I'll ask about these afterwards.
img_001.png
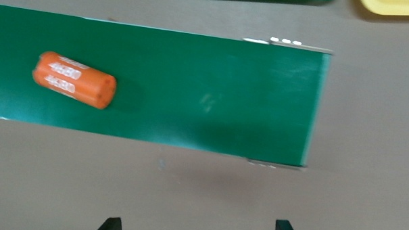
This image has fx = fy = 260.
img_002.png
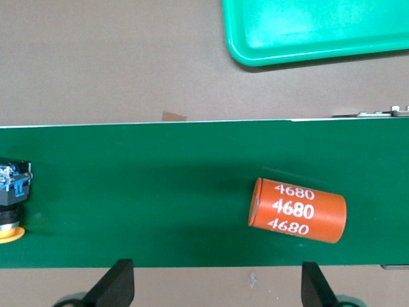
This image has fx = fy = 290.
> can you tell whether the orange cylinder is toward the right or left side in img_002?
right
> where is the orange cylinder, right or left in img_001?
left
